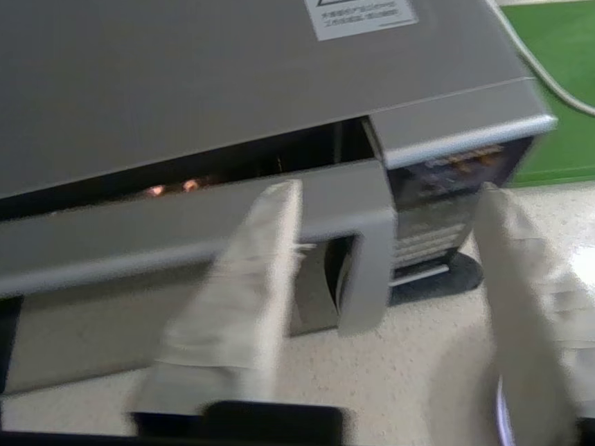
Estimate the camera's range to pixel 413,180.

9.3 inches

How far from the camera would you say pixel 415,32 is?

9.5 inches

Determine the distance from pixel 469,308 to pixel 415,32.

12.5 inches

